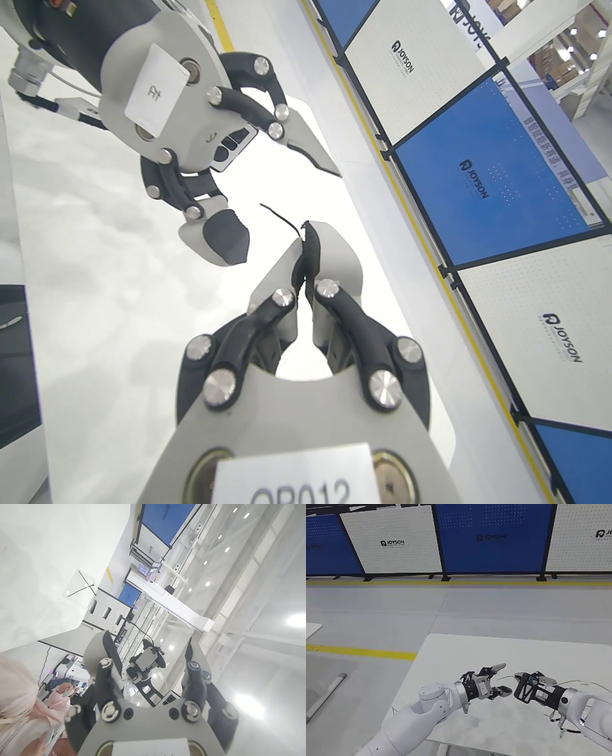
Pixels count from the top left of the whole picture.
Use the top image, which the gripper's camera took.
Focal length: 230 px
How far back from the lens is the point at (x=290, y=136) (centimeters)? 12.4
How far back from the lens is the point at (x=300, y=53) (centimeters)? 198.7
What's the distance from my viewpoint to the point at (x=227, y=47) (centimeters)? 148.3
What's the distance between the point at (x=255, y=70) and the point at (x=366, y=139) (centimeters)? 226.6
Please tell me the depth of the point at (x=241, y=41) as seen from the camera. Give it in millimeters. 1578
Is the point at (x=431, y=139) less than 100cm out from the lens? no
